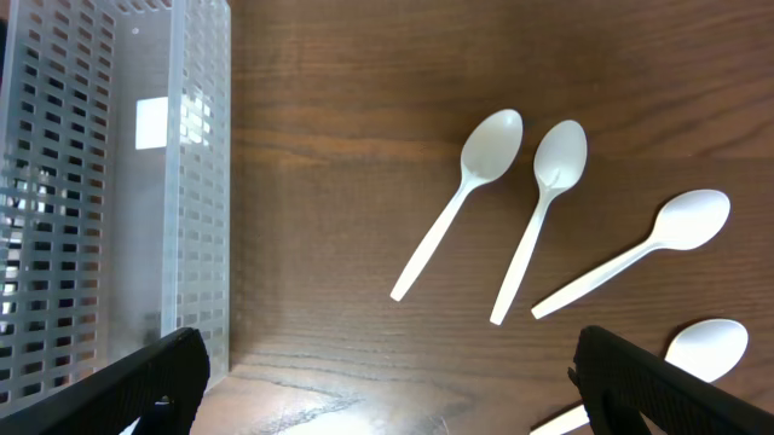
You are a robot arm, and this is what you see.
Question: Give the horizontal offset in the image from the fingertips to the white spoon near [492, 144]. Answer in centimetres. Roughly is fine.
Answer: Around 8 centimetres right.

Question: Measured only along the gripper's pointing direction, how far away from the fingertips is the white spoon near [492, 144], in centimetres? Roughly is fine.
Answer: 22 centimetres forward.

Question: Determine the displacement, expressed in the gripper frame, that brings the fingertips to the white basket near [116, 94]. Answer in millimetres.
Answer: The gripper should go 234 millimetres left, 27 millimetres up and 277 millimetres forward.

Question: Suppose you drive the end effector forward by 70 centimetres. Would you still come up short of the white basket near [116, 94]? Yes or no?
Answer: No.

